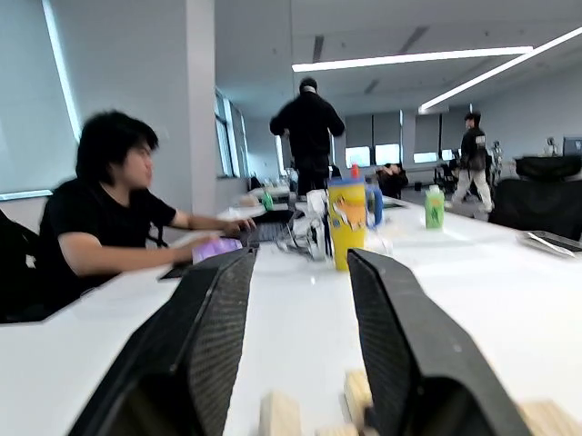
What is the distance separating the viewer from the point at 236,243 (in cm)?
73.4

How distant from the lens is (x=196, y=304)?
6.2cm

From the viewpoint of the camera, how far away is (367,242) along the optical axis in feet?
2.496

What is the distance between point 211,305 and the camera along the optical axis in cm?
6.4

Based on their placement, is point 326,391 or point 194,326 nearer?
point 194,326

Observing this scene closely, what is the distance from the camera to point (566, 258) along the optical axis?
590 mm

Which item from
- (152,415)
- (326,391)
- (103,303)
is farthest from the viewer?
(103,303)

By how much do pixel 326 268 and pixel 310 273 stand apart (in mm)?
49

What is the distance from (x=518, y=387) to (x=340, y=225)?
1.321 ft

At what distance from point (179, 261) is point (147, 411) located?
82.0 cm

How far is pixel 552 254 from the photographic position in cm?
61.9

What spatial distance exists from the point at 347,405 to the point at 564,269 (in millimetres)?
554

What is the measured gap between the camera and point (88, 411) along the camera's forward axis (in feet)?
0.149

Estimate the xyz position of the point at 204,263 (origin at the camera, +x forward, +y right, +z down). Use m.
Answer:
(0.076, -0.026, 0.007)

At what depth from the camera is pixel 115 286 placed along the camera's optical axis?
66.5 cm

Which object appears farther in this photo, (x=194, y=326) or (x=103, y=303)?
(x=103, y=303)

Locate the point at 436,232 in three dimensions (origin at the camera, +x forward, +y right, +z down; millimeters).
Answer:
(882, 448, -14)

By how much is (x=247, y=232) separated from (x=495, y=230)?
0.844 metres

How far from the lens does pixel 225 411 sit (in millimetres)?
71

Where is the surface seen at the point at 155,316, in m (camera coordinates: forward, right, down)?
(0.060, -0.031, 0.017)

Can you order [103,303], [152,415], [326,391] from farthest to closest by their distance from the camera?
[103,303]
[326,391]
[152,415]

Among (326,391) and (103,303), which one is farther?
(103,303)
